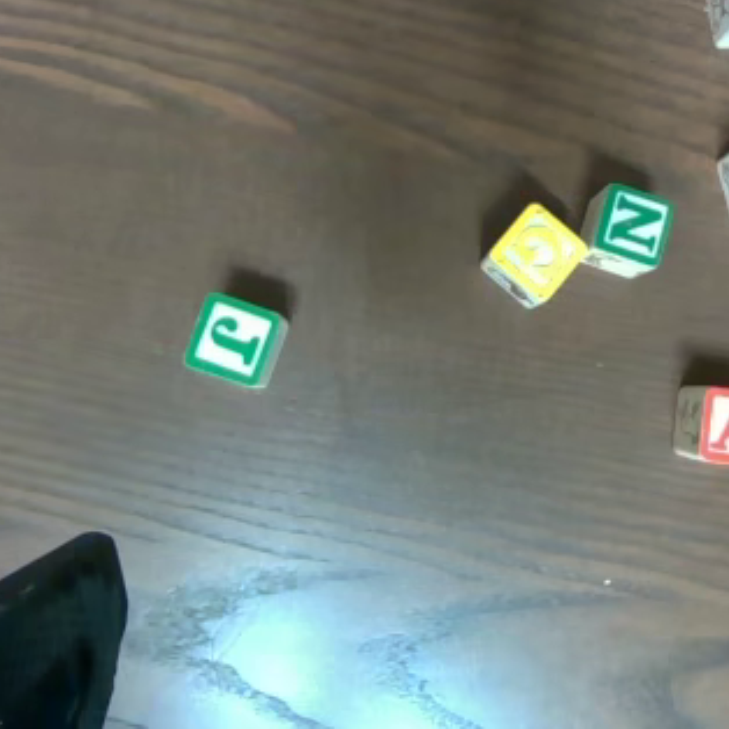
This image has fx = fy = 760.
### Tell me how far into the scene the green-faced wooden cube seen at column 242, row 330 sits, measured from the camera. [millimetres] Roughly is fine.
I'd say 290 mm.

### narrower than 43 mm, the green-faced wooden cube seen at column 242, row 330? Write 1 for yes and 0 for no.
1

